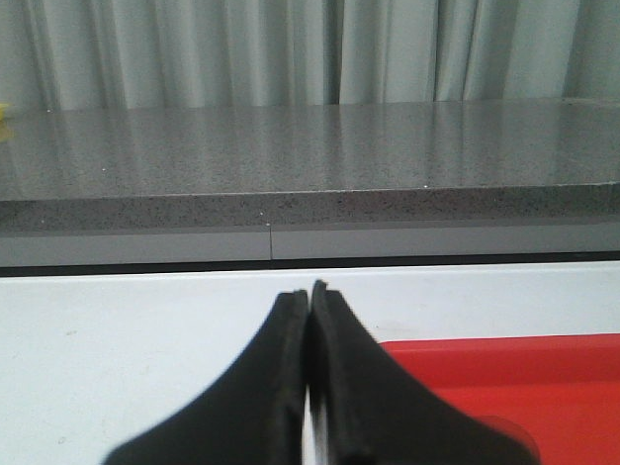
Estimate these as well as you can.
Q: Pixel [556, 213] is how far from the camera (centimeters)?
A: 54.7 centimeters.
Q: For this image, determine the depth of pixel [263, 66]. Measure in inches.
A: Approximately 42.4 inches.
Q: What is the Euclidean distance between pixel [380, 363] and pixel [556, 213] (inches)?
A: Estimated: 21.0 inches.
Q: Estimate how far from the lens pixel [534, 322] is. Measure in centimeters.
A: It's roughly 47.0 centimeters from the lens.
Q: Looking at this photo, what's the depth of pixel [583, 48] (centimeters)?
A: The camera is 111.6 centimeters from pixel [583, 48].
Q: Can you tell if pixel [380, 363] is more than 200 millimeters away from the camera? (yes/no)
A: No.
